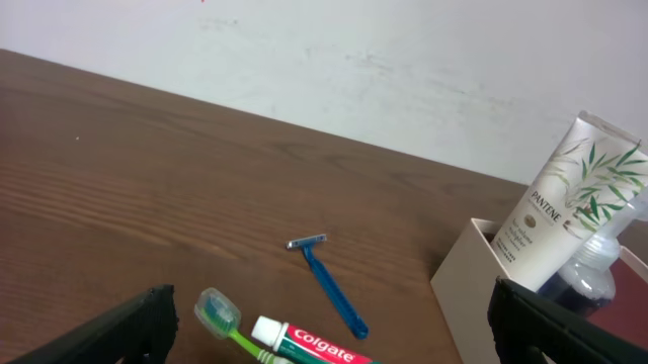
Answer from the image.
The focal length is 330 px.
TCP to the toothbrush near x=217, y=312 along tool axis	11 cm
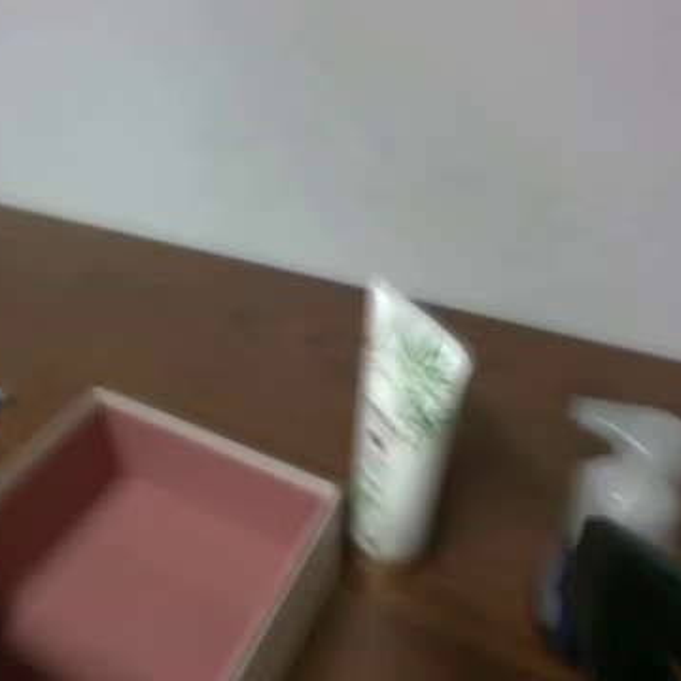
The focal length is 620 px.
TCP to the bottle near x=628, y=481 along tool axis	17 cm
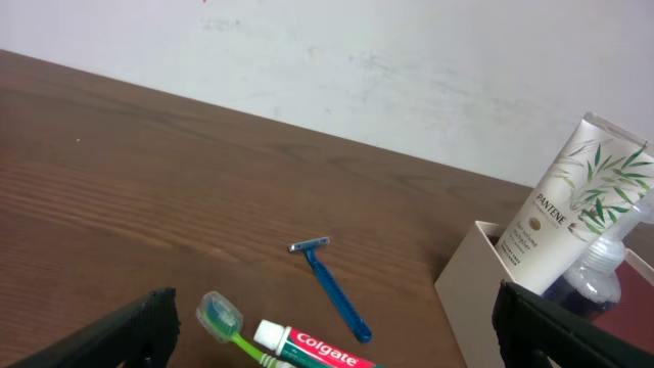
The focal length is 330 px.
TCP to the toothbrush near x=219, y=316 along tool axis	11 cm
